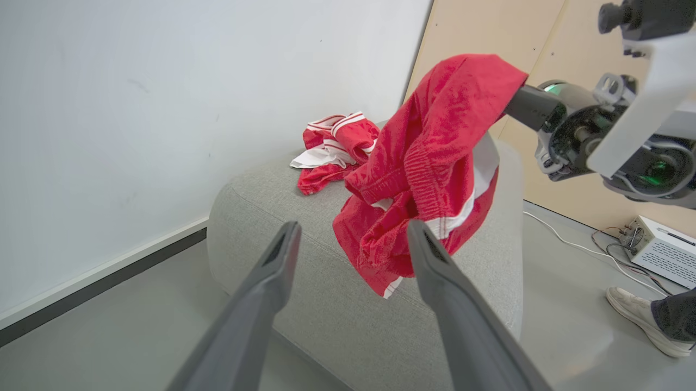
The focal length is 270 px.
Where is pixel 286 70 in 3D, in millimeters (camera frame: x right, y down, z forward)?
(-182, -404, 772)

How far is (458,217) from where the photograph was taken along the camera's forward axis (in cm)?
18.1

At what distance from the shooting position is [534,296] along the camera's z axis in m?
0.877

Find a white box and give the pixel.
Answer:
(661, 250)

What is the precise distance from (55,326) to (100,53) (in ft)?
1.784

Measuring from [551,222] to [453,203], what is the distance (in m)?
1.509

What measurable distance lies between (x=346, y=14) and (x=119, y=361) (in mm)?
1122

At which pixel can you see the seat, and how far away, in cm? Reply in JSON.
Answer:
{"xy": [304, 303], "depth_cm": 41.6}

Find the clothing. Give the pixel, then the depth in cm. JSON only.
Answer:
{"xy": [429, 163], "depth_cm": 17.0}

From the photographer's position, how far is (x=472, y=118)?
0.539 feet

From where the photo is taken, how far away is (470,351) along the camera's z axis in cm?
6.0

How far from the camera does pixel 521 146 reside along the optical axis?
136.3 centimetres

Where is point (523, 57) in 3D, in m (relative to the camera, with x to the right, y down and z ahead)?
(0.858, -0.735, 1.256)

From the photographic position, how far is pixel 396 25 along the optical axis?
1.199 meters

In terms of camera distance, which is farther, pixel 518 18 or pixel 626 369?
pixel 518 18

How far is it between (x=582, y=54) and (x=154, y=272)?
1.850 m

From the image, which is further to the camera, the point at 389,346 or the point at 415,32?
the point at 415,32

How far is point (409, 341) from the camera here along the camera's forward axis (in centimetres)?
34.8

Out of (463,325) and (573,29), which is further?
(573,29)

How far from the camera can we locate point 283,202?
447 mm
